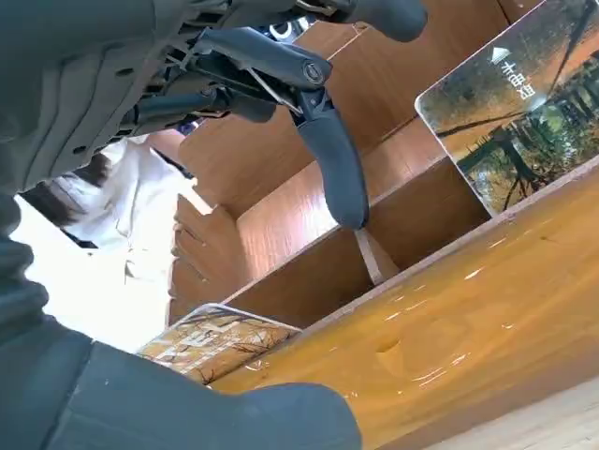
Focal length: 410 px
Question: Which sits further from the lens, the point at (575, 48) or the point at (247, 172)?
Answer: the point at (247, 172)

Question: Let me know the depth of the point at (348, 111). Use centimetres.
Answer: 21.1 cm

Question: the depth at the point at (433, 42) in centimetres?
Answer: 19.3 cm

